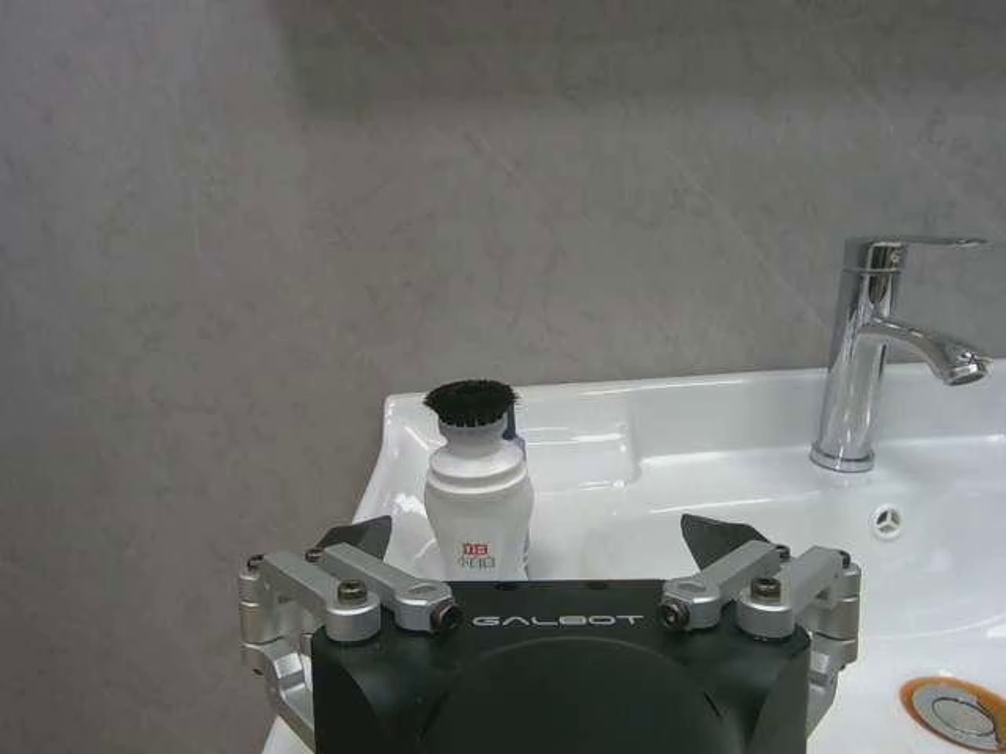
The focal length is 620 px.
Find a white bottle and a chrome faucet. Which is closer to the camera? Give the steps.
White bottle: at (478, 498), depth: about 23.3 cm
Chrome faucet: at (874, 347), depth: about 49.2 cm
Compare the depths: 23.3 < 49.2
Closer: white bottle
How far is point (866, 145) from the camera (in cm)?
54.7
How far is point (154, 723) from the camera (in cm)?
62.7
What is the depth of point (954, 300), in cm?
58.8
